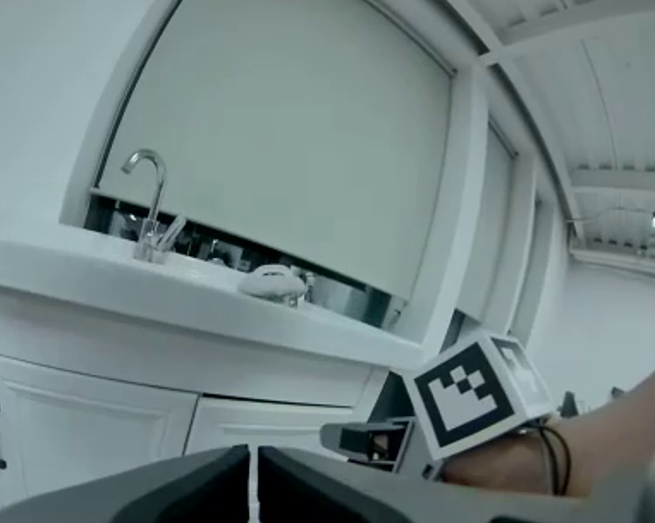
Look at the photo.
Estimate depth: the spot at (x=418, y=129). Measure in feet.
5 ft

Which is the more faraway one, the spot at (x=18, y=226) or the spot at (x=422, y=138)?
the spot at (x=422, y=138)

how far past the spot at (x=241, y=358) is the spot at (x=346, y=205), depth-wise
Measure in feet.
3 ft

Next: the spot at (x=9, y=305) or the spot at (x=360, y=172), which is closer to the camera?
the spot at (x=9, y=305)

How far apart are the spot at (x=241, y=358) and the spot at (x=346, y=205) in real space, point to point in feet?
3 ft

